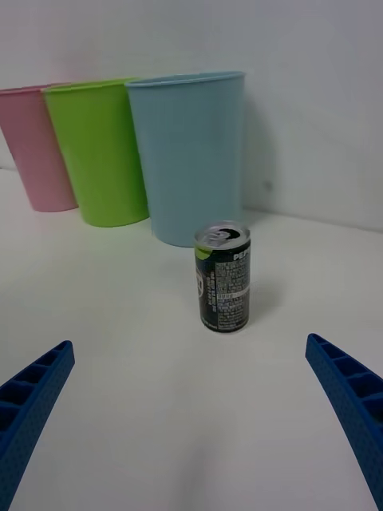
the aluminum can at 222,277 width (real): 5.0cm
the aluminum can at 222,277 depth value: 28.1cm
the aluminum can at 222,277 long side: 11.0cm
